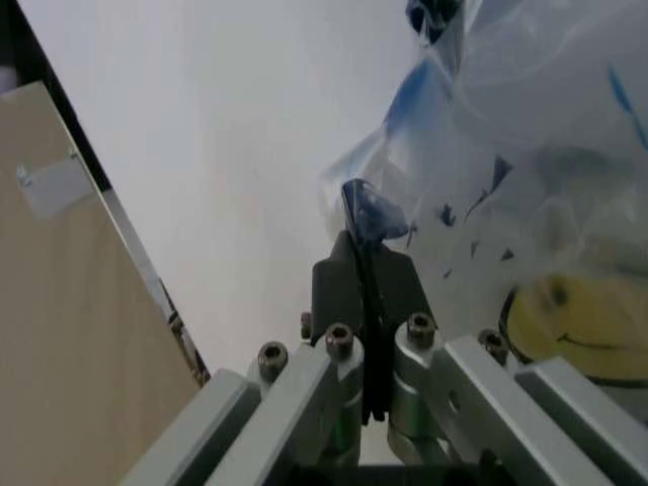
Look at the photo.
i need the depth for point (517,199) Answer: That's 236 mm.
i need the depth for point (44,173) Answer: That's 1781 mm.
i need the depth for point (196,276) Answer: That's 676 mm.
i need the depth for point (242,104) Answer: That's 420 mm.
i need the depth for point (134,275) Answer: That's 1990 mm.
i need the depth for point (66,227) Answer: That's 1811 mm.
